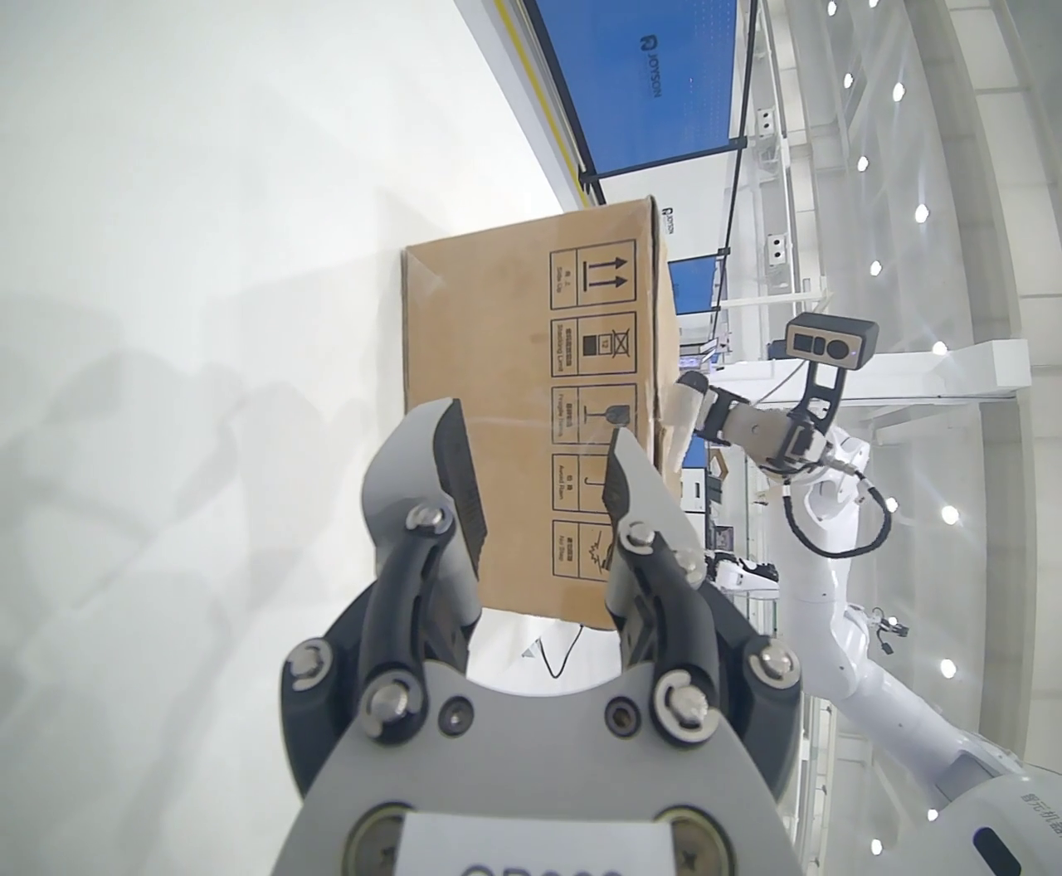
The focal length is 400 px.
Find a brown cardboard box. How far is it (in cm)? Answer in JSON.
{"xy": [548, 323], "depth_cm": 22.1}
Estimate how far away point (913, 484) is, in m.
5.63
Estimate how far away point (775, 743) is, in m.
0.06
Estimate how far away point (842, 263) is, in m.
5.98
